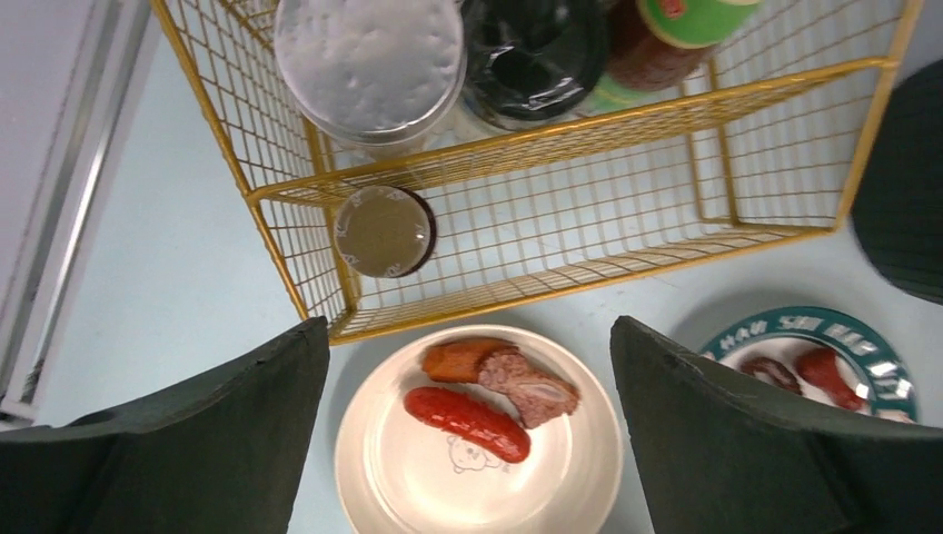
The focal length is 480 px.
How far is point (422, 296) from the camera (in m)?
0.342
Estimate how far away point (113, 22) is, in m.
0.317
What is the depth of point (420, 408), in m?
0.324
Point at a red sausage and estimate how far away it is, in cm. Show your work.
Location: (467, 423)
Endpoints: (409, 392), (530, 448)
Apparent size = sqrt((530 - 409)^2 + (448 - 392)^2) = 133 px
Actual size ≈ 9.3 cm
Distance from the camera = focal length * actual size / apparent size = 480 * 9.3 / 133 = 33.6 cm
